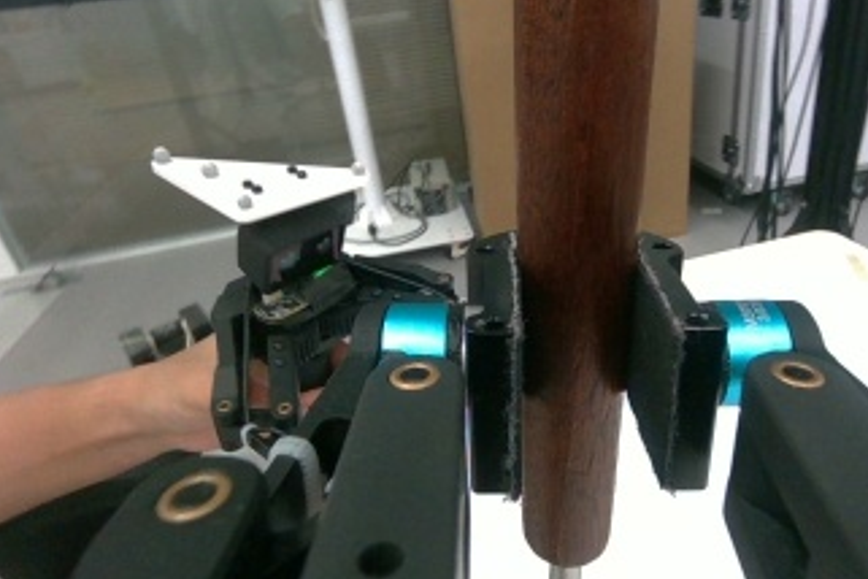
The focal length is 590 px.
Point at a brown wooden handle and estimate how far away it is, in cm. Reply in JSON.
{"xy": [585, 206], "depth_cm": 8.3}
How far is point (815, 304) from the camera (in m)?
0.564
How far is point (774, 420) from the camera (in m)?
0.061
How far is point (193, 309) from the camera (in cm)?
169.6
